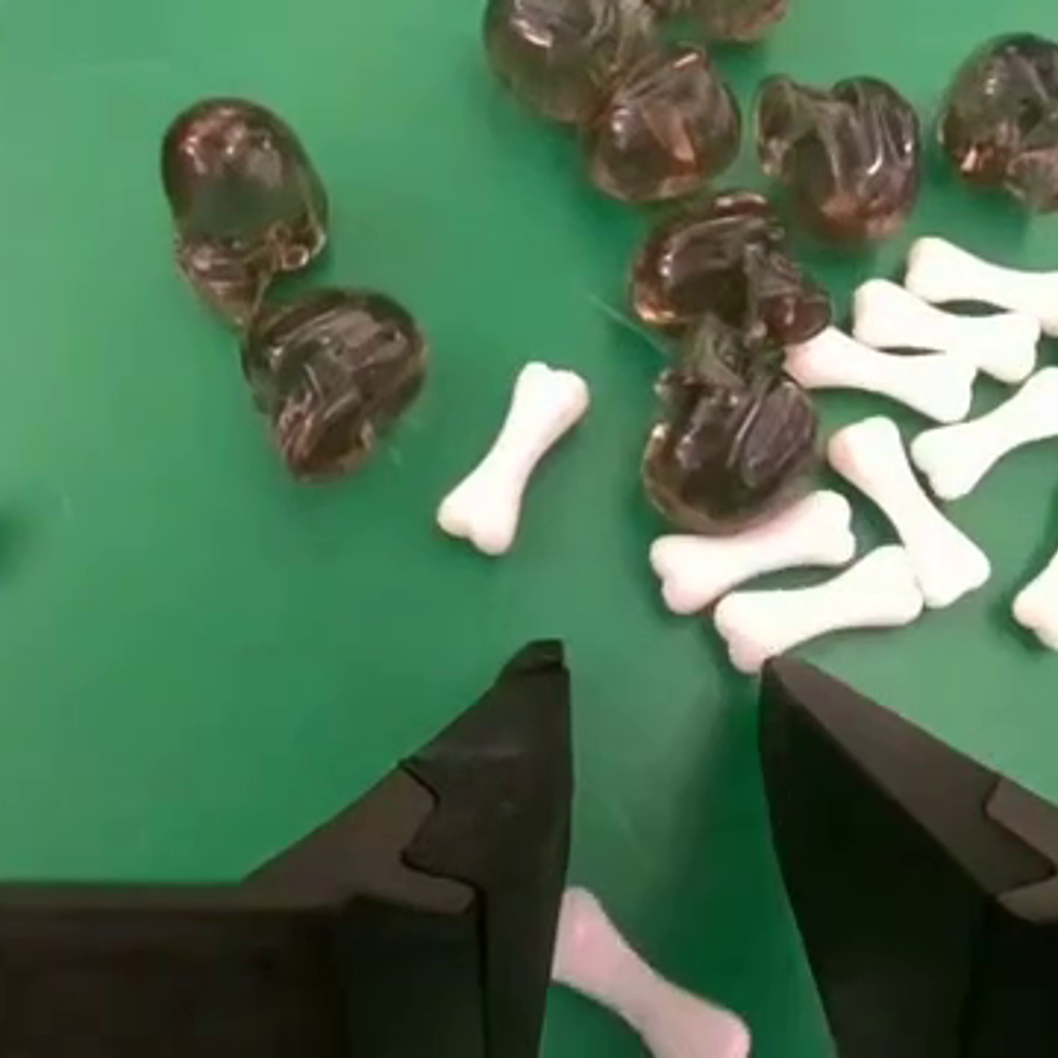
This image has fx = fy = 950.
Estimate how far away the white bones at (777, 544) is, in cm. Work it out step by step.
Actual size ~ 2.5 cm
Edges: (659, 580), (850, 523)
Apparent size = sqrt((850 - 659)**2 + (580 - 523)**2) = 199 px
Distance = focal length * actual size / apparent size = 950 * 2.5 / 199 = 11.9 cm
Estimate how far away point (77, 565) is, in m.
0.117
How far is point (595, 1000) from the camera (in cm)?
10.7
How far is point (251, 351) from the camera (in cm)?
11.5
